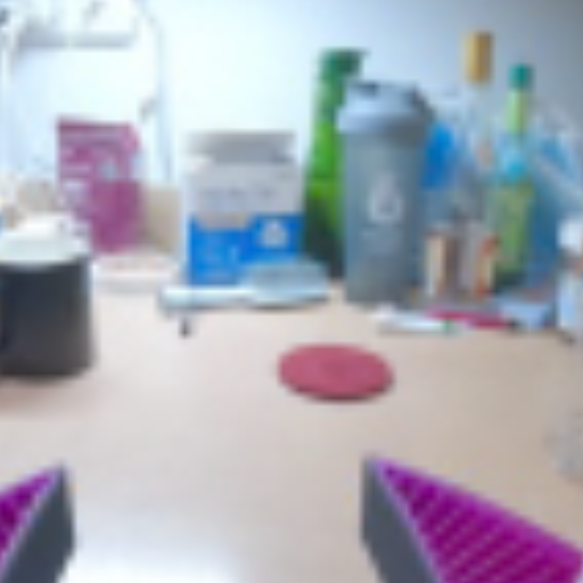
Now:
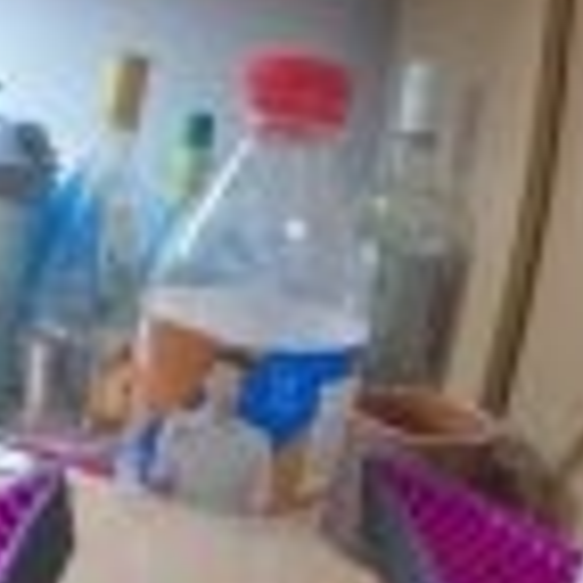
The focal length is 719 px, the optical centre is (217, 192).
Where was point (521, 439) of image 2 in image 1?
out of view
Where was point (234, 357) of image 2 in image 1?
out of view
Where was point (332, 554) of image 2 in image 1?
out of view
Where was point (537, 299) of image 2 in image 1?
out of view
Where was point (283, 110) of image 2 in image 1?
out of view
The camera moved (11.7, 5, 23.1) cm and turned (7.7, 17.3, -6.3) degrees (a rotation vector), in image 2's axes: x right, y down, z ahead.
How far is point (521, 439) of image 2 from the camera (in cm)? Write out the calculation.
In image 1: out of view, so can't triangulate
Depth by eye ≈ 43.5 cm
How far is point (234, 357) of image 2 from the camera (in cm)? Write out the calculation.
In image 1: out of view, so can't triangulate
Depth by eye ≈ 17.8 cm
